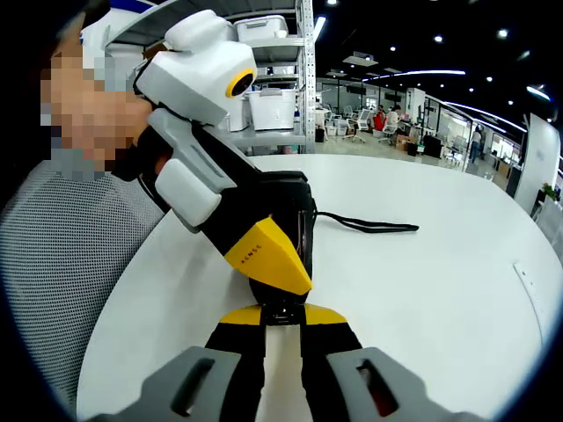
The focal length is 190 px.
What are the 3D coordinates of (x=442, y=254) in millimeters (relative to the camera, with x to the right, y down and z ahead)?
(190, 45, 163)

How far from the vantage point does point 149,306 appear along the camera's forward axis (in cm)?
12.4

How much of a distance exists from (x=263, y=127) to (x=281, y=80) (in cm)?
130.8

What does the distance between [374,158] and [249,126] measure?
1071 millimetres

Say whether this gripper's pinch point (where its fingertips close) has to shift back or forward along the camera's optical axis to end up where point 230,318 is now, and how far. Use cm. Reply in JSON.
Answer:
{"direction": "back", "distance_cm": 4.3}

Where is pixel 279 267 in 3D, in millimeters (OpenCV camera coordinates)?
(-3, 25, 90)

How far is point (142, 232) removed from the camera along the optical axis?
221 mm

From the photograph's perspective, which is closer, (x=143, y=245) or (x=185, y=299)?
(x=185, y=299)

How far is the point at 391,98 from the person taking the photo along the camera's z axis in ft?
13.892

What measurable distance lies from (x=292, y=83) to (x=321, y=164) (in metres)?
2.216

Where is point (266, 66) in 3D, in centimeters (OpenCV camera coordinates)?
(-14.6, -117.3, 108.3)

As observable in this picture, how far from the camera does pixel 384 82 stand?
4.051 metres

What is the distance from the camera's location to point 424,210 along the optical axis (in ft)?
0.792

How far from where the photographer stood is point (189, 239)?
0.205m

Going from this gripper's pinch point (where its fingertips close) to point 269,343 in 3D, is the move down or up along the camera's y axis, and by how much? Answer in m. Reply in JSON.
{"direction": "down", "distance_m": 0.027}

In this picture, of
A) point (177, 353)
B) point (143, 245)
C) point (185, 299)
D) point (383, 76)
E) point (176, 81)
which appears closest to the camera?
point (176, 81)

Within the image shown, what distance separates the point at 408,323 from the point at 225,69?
0.221 metres

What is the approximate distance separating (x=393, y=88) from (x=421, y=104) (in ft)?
3.539

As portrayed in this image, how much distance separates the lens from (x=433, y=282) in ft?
0.441

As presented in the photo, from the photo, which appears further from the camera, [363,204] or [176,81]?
[363,204]

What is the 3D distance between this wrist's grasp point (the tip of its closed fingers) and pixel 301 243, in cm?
4.6

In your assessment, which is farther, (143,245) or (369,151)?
(369,151)

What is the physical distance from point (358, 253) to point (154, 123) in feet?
0.657

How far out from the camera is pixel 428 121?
3569 millimetres

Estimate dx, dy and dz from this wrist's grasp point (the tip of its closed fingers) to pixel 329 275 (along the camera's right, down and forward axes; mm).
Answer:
(36, -9, 34)

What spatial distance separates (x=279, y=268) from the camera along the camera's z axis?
0.090m

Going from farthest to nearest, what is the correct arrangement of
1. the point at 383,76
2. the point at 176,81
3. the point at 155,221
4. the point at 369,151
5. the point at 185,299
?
the point at 383,76 > the point at 369,151 > the point at 155,221 > the point at 185,299 > the point at 176,81
